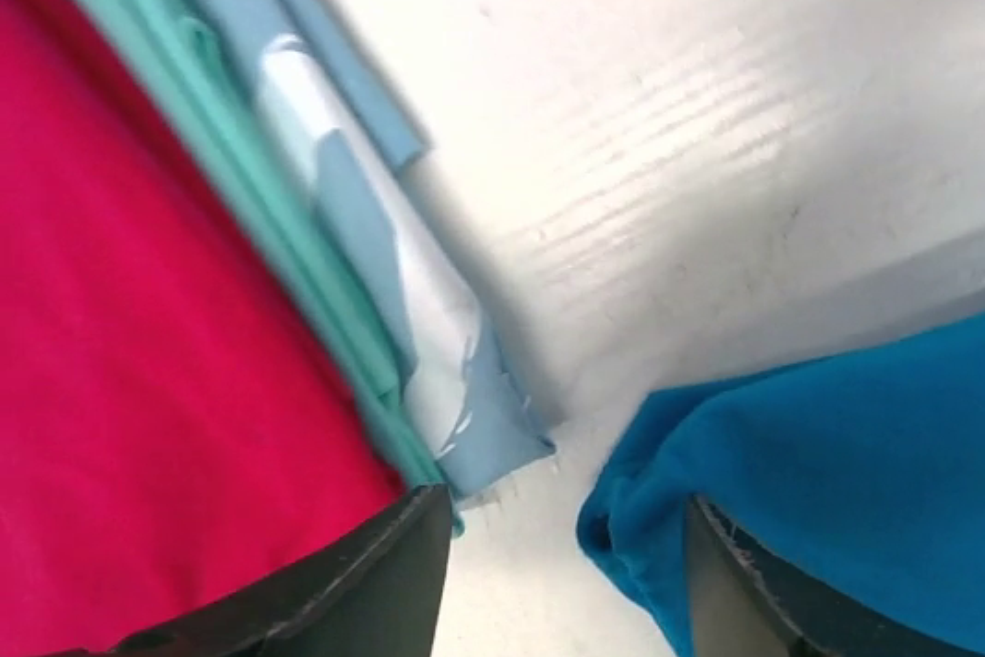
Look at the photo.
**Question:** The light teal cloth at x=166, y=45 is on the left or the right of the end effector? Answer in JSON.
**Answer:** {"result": "left"}

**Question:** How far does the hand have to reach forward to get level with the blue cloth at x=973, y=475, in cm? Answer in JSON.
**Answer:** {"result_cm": 0.6}

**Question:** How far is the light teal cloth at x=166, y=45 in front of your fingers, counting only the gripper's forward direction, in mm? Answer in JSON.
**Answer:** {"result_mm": 71}

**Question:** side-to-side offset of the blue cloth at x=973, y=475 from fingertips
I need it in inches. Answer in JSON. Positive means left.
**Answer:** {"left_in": -3.3}

